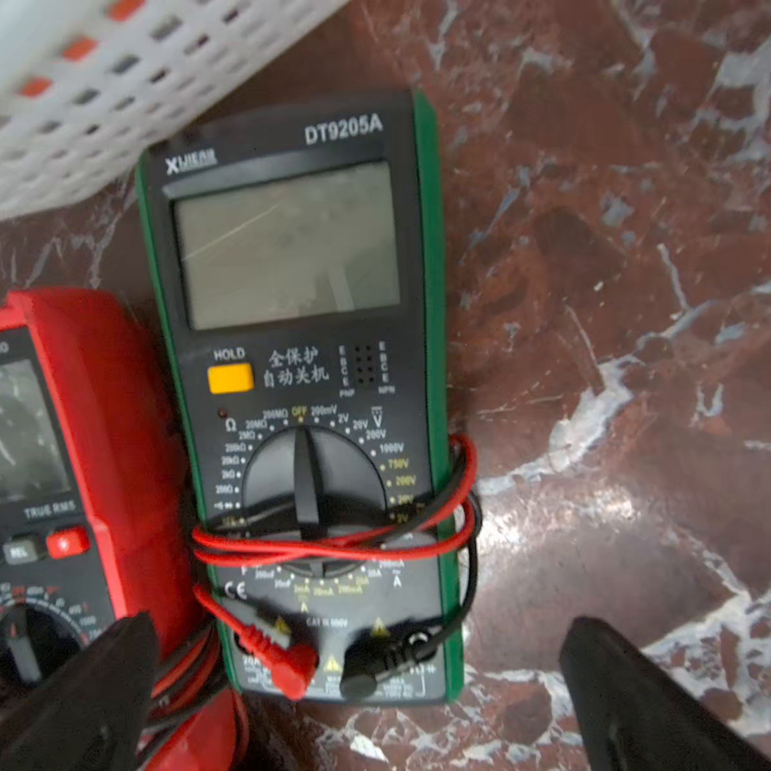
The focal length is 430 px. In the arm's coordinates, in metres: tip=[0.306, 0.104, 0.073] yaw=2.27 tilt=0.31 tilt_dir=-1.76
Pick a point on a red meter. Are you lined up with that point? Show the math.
Red meter: pixel (21, 468)
Where the gripper would land: (379, 555)
Gap right in the picture ≈ -0.106 m
Gap up in the picture ≈ 0.020 m
Picture right, in the arm's axes = (cos(yaw), sin(yaw)) = (cos(2.27), sin(2.27)) = (-0.644, 0.765)
Picture up, in the arm's axes = (-sin(yaw), cos(yaw)) = (-0.765, -0.644)
Move = gap right × picture right + gap up × picture up = -0.106 × (-0.644, 0.765) + 0.020 × (-0.765, -0.644) = (0.053, -0.094) m
Goal = tip + move = (0.306, 0.104) + (0.053, -0.094) = (0.359, 0.010) m
Distance to move = √(0.053² + (-0.094)²) = 0.108 m
Lined up (within 0.02 m)? 0.108 ≥ 0.02, so no
